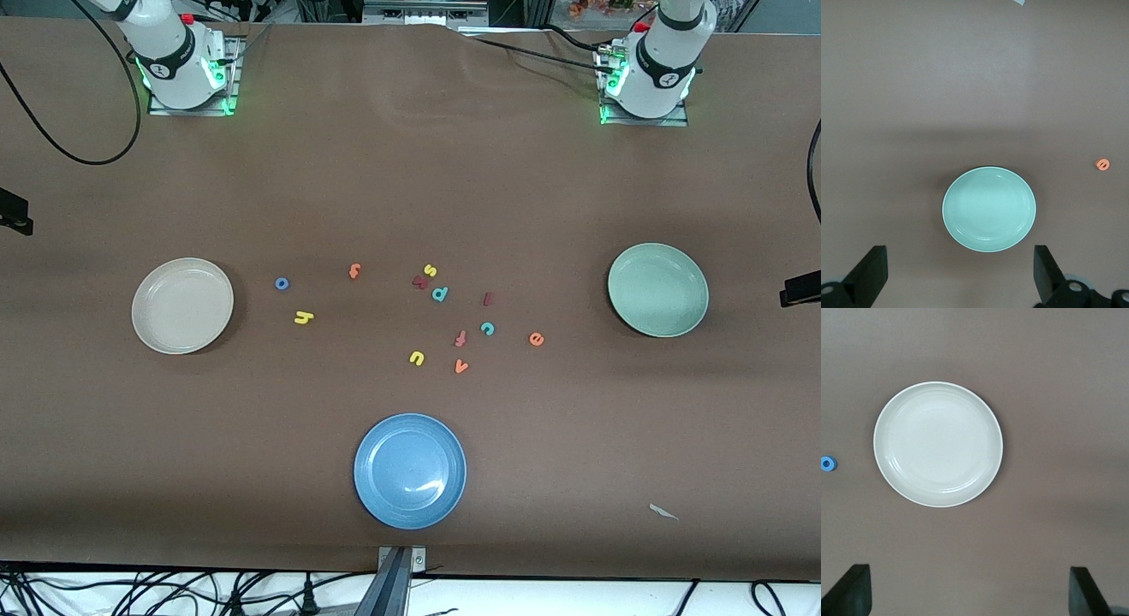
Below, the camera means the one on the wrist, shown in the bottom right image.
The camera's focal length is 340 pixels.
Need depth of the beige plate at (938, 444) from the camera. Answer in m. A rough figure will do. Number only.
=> 0.54
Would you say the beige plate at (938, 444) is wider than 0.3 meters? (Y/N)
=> N
